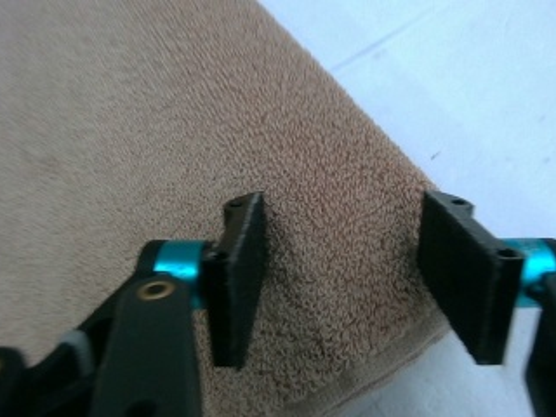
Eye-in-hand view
pixel (125,211) compared to pixel (235,209), nearer:
pixel (235,209)
depth reading for pixel (303,400):
9.2 cm
nearer of pixel (131,75) and pixel (231,390):
pixel (231,390)
Distance (pixel (344,66), pixel (235,209)):
10.0 cm
sensor-to-pixel (344,66) distance:
16.3 cm
